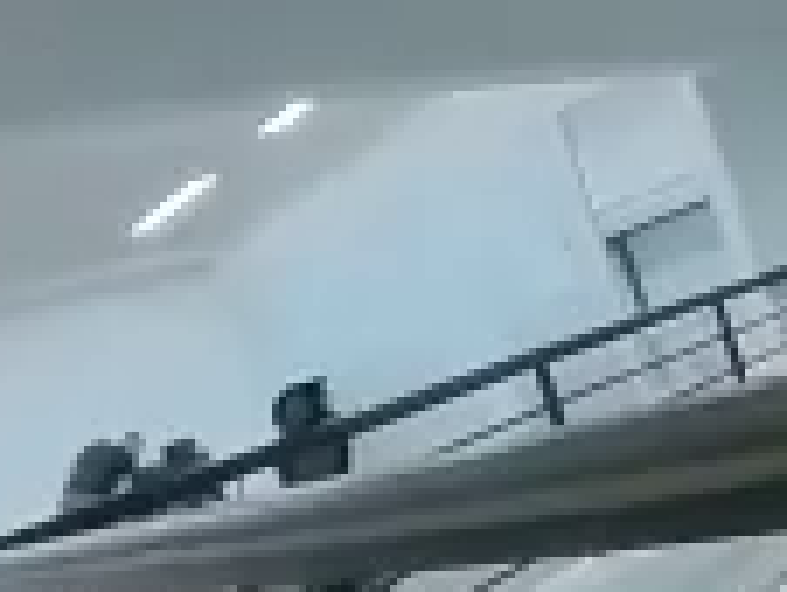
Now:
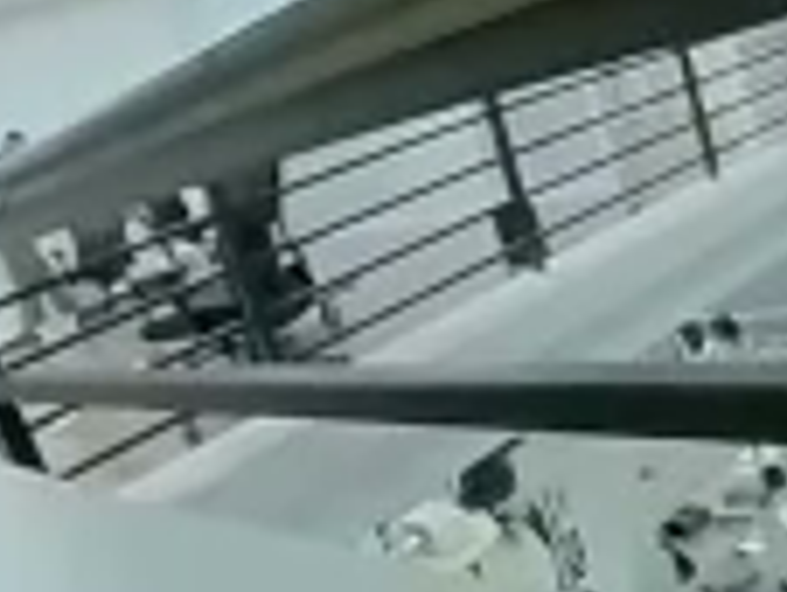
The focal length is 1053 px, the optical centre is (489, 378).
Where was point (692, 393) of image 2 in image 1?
out of view
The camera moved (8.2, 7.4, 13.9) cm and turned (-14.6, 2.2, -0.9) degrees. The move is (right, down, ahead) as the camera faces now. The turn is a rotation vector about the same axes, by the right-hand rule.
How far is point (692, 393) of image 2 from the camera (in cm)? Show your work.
Same point in image 1: out of view, so can't triangulate
Estimated depth ≈ 46.6 cm
